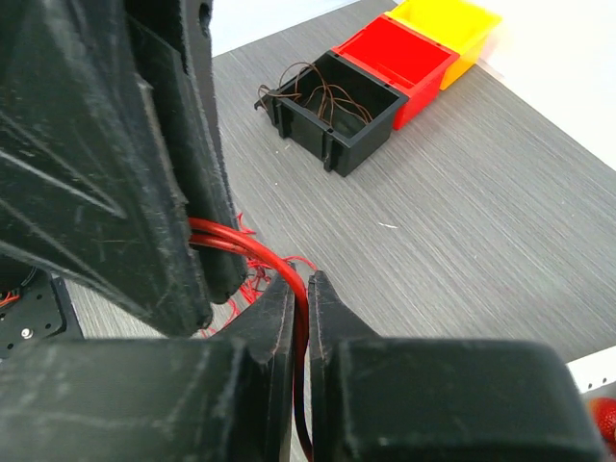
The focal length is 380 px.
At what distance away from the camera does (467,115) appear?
57.7cm

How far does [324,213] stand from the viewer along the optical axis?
491mm

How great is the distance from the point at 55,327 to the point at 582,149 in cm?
72.6

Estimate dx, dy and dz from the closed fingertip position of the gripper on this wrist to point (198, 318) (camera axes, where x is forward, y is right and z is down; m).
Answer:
(-0.051, -0.026, 0.005)

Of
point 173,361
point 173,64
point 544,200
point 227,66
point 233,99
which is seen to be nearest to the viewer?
point 173,361

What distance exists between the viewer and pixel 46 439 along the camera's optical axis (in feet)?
0.096

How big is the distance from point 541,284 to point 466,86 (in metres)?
0.341

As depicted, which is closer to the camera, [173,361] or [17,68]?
[173,361]

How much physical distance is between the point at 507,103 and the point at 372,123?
27.6 cm

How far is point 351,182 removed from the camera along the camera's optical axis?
1.690 feet

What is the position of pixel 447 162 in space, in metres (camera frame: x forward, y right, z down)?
(0.532, 0.195, -0.097)

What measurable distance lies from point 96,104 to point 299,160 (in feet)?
1.534

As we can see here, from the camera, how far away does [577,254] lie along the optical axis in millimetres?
463

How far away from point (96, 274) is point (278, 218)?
0.393m

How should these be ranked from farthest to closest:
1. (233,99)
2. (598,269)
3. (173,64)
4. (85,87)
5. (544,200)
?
(233,99), (544,200), (598,269), (173,64), (85,87)

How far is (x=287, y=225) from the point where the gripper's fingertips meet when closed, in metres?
0.335

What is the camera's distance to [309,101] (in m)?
0.570

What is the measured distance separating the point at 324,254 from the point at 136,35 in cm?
38.7

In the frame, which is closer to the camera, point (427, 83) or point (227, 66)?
point (427, 83)

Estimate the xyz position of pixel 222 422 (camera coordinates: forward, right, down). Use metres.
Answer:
(0.038, -0.009, 0.019)

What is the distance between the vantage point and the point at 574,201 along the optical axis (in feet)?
1.641

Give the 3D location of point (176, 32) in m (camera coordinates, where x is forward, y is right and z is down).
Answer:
(0.091, -0.032, -0.048)

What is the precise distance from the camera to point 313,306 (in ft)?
0.338

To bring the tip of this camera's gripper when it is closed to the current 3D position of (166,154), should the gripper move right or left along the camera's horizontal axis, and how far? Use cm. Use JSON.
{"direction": "left", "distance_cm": 3.1}

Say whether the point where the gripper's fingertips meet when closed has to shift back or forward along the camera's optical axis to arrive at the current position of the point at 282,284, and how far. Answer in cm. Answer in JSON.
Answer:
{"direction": "back", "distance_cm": 2.9}

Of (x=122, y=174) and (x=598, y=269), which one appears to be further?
(x=598, y=269)

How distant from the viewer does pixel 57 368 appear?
33 millimetres
